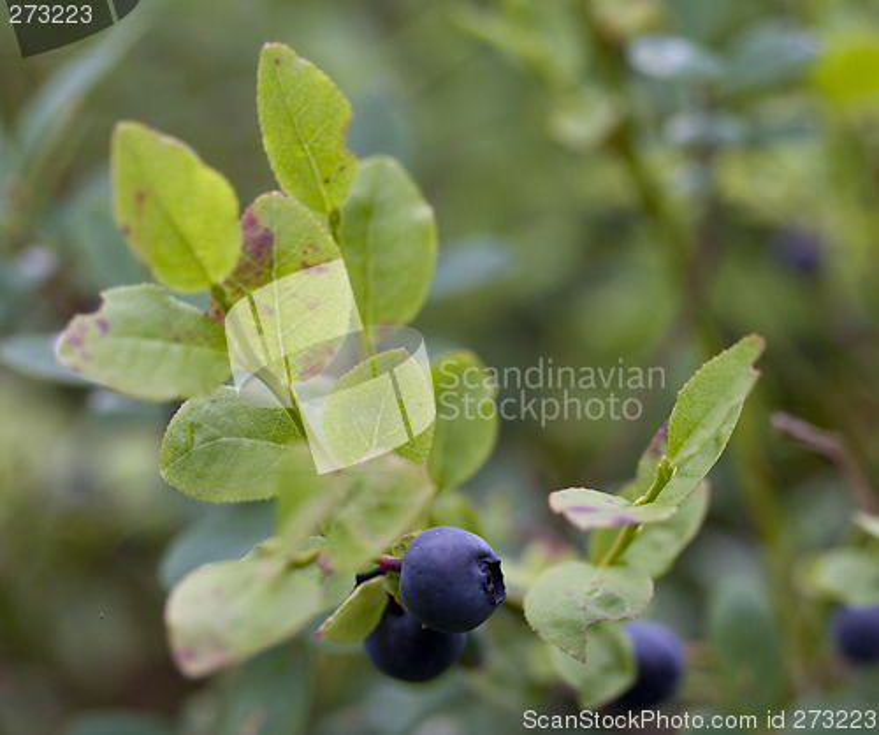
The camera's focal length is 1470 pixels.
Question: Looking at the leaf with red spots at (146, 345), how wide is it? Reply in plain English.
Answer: The leaf with red spots at (146, 345) is roughly 0.8 cm across.

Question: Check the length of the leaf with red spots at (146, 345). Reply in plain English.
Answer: Measured along its longest side, the leaf with red spots at (146, 345) is about 1.2 cm.

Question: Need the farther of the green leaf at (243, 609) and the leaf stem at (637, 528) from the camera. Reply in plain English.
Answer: Between the green leaf at (243, 609) and the leaf stem at (637, 528), the greater distance from the camera belongs to the leaf stem.

